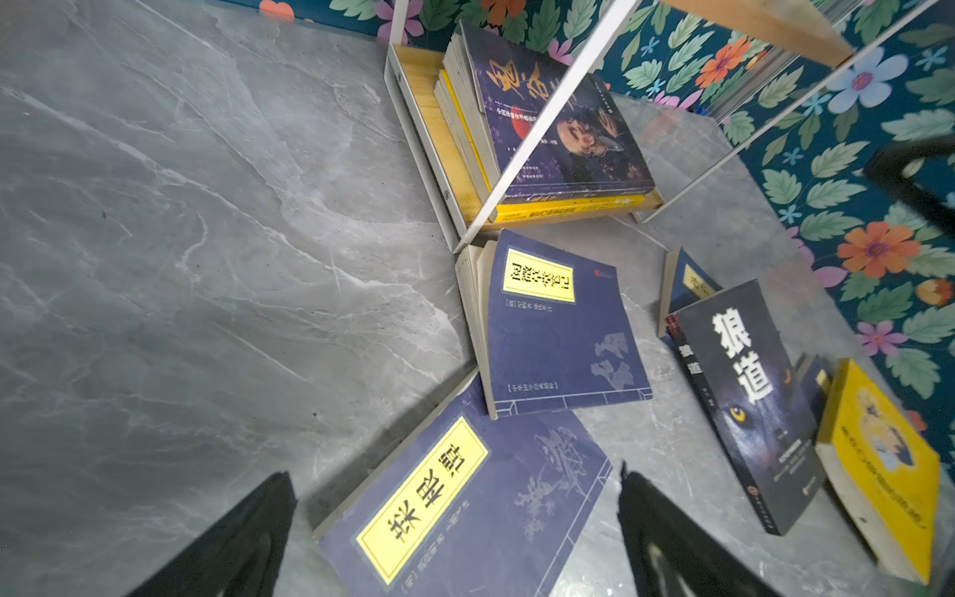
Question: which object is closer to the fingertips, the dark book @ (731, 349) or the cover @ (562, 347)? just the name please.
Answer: The cover

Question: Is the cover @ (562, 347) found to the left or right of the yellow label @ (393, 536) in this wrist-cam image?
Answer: Right

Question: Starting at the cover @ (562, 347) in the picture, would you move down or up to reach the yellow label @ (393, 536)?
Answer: Down

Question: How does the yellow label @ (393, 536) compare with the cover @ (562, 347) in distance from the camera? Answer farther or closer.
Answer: Closer

